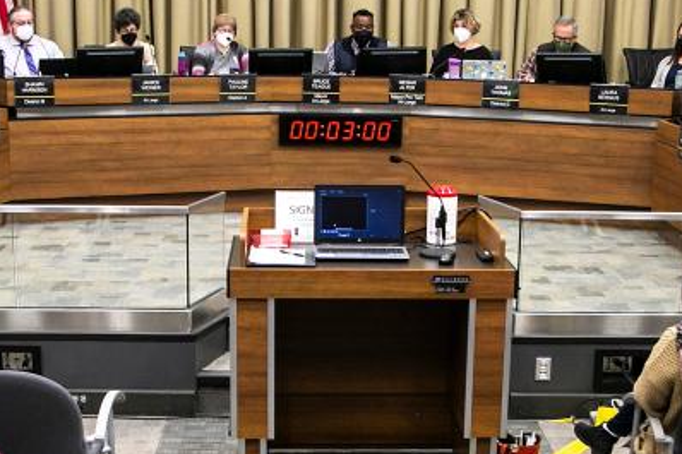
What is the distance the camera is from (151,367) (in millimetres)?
5760

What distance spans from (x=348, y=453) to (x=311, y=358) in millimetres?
463

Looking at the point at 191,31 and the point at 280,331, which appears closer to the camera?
the point at 280,331

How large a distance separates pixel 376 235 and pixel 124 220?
4.16 feet

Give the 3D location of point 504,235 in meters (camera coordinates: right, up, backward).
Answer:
(0.66, -0.04, -5.00)

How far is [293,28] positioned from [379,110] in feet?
10.9

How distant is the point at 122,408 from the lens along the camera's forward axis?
5.78 metres

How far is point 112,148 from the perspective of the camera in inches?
350

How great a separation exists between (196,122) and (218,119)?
162mm

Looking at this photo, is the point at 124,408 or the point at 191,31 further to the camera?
the point at 191,31

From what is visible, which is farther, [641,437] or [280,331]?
[280,331]

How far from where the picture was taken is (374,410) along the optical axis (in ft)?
17.4

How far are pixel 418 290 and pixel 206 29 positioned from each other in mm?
7931

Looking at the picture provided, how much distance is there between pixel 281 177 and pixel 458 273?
4688 mm

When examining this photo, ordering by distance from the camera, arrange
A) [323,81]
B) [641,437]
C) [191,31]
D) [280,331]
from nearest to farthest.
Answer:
[641,437] → [280,331] → [323,81] → [191,31]

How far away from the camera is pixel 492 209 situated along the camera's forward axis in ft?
16.9

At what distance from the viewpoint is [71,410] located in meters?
3.84

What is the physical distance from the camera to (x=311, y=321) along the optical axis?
5202 mm

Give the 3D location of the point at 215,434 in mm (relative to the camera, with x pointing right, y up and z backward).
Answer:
(-563, -929, -5541)

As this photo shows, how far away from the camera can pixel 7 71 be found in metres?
9.37

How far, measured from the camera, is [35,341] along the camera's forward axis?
5.73 meters

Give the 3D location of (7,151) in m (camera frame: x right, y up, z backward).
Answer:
(-2.28, 0.51, -8.58)

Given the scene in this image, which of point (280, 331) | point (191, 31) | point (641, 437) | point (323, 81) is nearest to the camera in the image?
point (641, 437)
